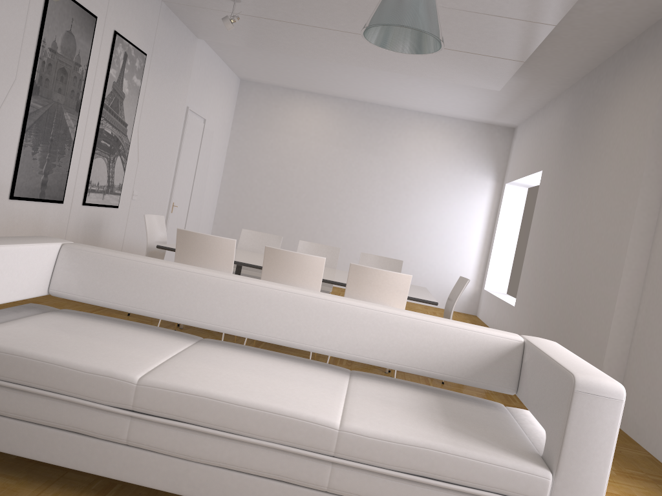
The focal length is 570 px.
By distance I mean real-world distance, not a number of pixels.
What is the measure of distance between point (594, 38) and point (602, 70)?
682 millimetres

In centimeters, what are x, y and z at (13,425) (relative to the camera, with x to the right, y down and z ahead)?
(-118, 71, 213)

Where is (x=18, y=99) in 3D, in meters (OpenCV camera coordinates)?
(-2.45, -1.07, 4.50)

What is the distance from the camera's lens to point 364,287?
14.2 ft

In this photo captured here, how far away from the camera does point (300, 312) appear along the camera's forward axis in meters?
2.67

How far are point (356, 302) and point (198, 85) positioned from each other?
22.8 feet

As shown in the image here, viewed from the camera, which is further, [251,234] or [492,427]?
[251,234]

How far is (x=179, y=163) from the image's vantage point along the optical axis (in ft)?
28.1

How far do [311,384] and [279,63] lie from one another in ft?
24.8

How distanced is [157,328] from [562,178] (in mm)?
5629

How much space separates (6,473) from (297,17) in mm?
5326

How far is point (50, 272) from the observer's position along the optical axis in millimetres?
2746

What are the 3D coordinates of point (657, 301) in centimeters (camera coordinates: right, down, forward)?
(255, 51, 448)

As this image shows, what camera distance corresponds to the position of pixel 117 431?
209cm

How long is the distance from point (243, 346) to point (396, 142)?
833 centimetres

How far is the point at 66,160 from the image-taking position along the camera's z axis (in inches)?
209

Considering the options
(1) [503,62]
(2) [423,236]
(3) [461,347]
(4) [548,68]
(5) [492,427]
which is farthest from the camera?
(2) [423,236]

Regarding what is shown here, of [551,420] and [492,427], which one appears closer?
[551,420]

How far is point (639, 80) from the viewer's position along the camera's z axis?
5.21 m

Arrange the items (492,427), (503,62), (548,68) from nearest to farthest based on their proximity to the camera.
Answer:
(492,427), (503,62), (548,68)

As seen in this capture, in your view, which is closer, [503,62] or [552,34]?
[552,34]

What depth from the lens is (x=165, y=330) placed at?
2.81 m

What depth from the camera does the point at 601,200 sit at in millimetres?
5555
